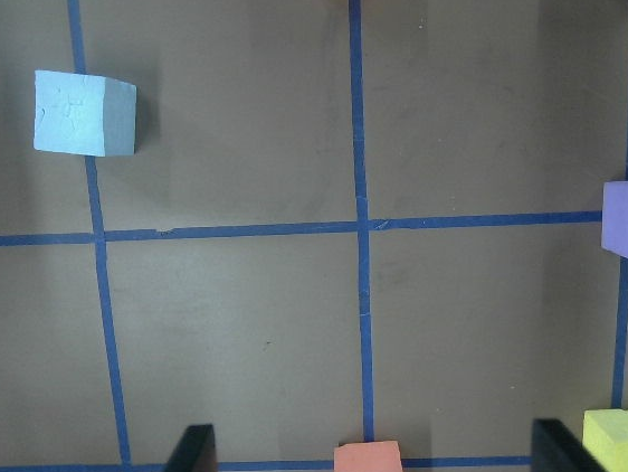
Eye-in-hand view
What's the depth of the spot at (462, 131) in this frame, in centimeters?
about 44.9 cm
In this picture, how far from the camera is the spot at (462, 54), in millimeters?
about 439 mm
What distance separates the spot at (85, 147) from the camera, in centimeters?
about 41.6 cm
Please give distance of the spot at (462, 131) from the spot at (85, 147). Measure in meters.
about 0.310 m
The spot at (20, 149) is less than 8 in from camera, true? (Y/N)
N
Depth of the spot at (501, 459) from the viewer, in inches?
about 19.4 in
